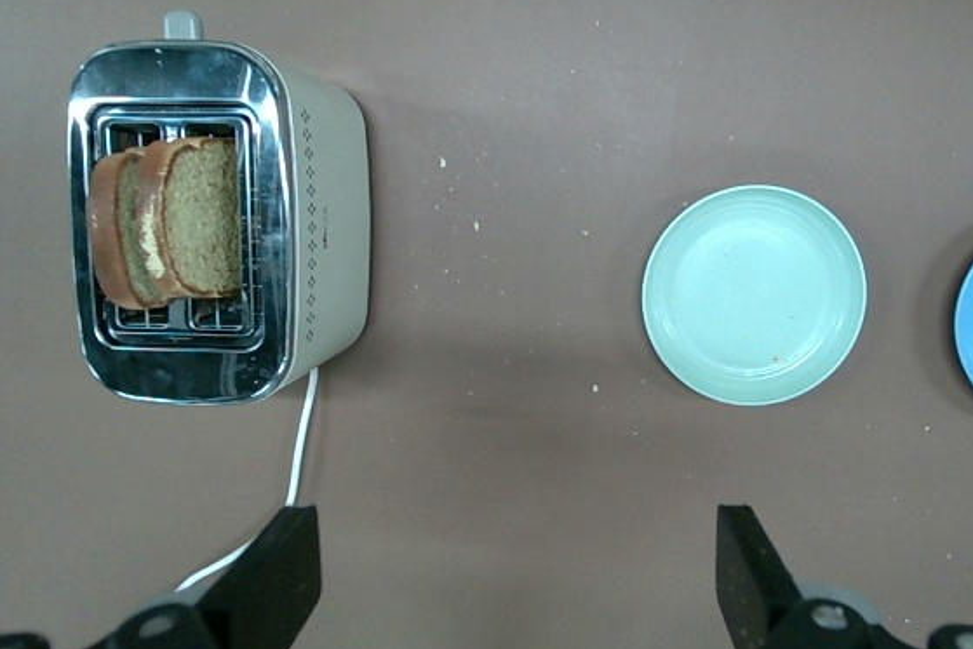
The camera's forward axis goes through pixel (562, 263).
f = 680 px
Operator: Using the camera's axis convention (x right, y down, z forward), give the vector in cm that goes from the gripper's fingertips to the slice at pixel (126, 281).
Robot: -26.2, -5.1, 25.3
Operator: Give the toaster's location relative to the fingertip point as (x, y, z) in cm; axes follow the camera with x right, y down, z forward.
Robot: -21.4, -0.3, 29.3
